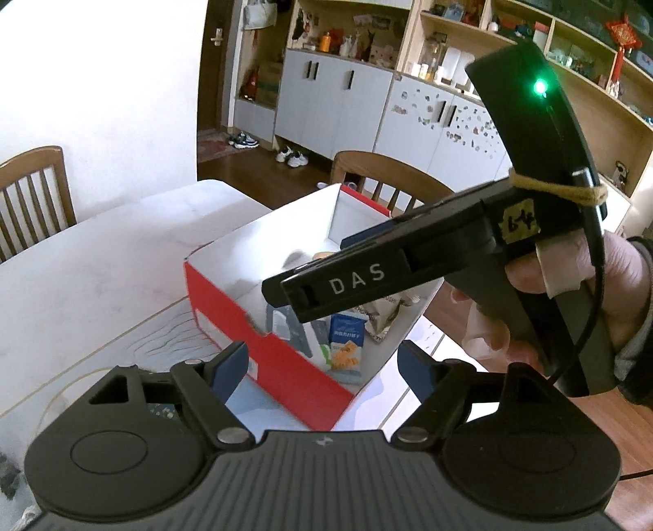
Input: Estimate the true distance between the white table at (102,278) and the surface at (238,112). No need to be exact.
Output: About 2.87 m.
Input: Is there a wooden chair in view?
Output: Yes.
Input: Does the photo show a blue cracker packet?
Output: Yes.
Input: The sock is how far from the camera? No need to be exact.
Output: No sock in view.
